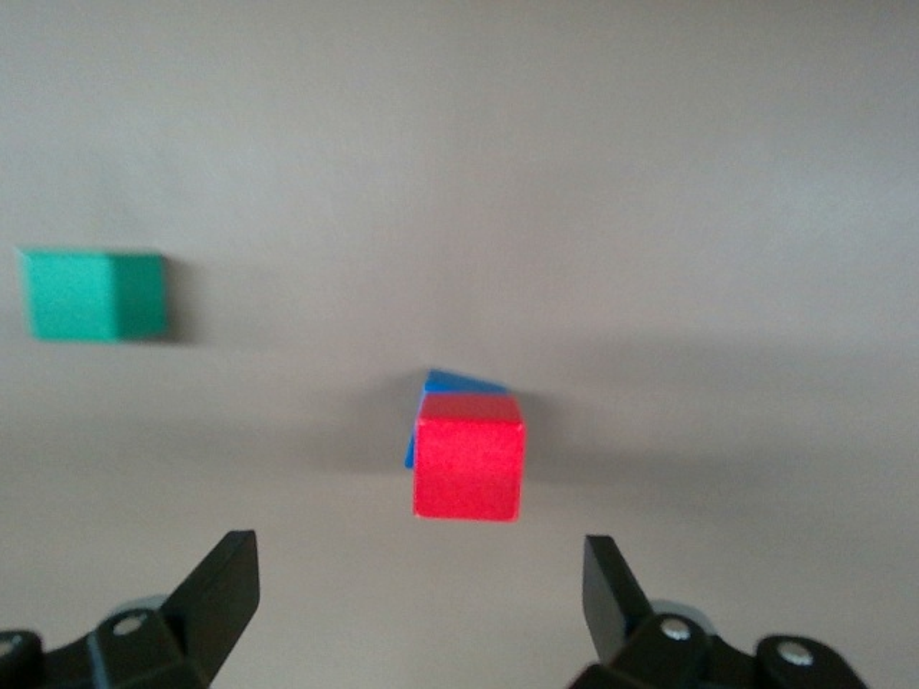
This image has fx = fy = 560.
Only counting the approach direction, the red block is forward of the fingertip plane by 10 cm.
